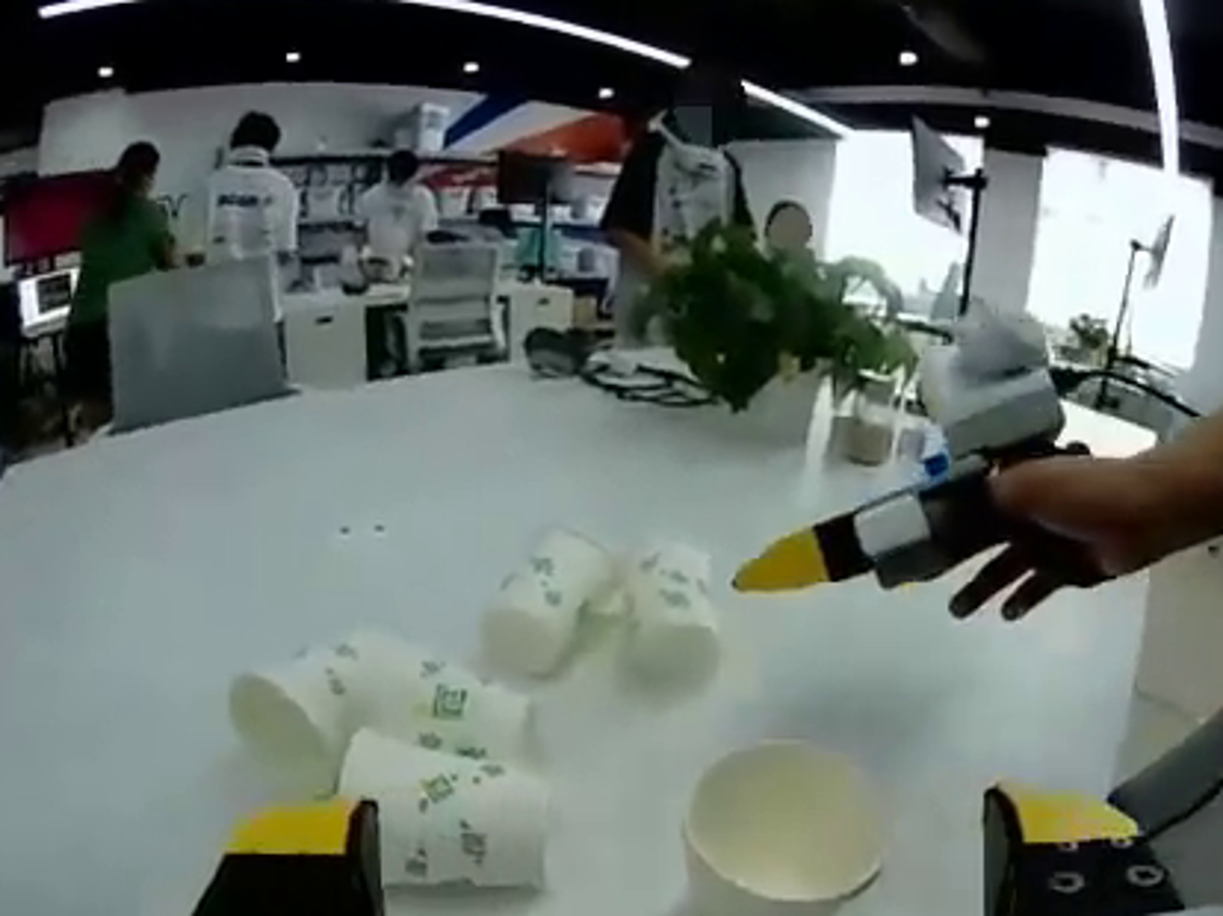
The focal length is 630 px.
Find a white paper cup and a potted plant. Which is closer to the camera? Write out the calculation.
White paper cup: pixel (530, 627), depth ≈ 36.1 cm
Potted plant: pixel (760, 320), depth ≈ 74.4 cm
Depths: 36.1 < 74.4
Closer: white paper cup
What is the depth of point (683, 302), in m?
0.83
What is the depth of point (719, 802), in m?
0.20
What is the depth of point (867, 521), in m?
0.29
